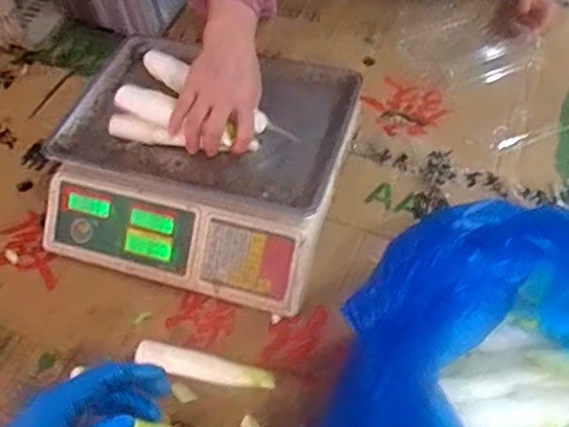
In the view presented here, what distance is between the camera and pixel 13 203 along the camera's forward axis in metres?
0.791

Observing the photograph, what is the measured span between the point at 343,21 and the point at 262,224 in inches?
20.19

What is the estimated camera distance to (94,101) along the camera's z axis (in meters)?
0.744

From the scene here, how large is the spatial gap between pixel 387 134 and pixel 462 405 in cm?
43.3

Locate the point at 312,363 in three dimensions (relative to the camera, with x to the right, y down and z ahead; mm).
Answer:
(30, 163, 644)

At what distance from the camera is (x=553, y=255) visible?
1.698 ft

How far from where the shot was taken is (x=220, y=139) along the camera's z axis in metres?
0.669

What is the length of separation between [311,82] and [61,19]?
0.575 metres

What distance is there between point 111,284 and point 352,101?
36.1cm

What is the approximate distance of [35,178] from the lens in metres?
0.831

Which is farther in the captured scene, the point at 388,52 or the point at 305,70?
the point at 388,52

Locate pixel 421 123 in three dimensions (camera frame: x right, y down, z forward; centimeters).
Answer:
(20.0, -13.1, 86.6)

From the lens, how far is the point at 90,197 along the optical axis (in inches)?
27.96

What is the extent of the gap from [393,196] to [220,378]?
1.058 ft

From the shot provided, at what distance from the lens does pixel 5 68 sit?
0.985 m

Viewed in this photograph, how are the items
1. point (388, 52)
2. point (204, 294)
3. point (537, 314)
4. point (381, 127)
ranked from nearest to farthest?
point (537, 314), point (204, 294), point (381, 127), point (388, 52)

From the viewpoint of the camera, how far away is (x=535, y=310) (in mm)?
524

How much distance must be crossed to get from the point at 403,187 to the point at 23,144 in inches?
21.69

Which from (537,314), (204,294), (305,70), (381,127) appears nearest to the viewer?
(537,314)

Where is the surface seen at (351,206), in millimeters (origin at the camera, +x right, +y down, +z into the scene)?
(85, -9, 755)

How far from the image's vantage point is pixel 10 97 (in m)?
0.921

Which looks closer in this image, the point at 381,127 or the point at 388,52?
the point at 381,127

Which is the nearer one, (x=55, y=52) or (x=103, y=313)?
(x=103, y=313)
